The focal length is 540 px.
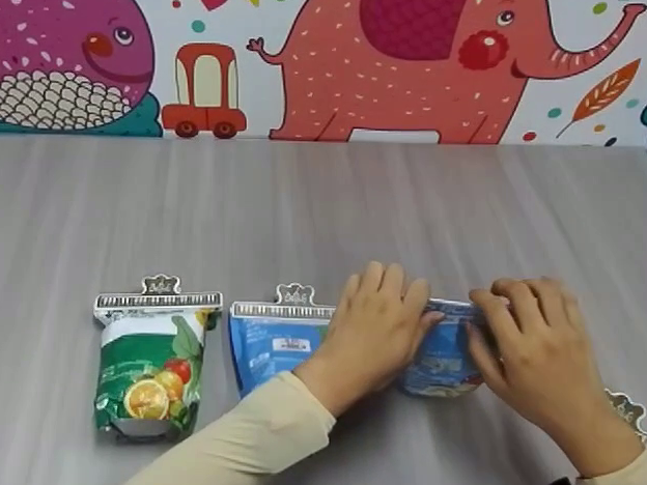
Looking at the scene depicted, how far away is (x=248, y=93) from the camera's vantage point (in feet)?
2.663

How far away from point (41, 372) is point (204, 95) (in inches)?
18.03

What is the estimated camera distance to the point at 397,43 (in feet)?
2.493

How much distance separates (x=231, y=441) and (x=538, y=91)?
0.685m

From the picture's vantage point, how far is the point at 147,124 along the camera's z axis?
837 mm

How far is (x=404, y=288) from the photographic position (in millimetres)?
509

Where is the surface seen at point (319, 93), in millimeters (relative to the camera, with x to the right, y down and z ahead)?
(-7, -226, 814)

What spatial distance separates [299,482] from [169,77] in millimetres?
568

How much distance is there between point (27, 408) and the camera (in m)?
0.547

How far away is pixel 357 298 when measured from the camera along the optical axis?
0.507 metres

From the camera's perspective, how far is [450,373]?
0.568 metres

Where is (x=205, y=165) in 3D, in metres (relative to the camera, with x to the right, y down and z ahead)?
(-0.178, -0.116, 0.796)

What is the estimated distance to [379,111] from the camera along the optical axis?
0.853 metres

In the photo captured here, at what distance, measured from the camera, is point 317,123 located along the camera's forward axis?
0.861m

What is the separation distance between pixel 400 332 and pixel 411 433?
0.157 meters

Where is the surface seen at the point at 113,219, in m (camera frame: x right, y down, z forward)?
(-0.290, -0.031, 0.714)
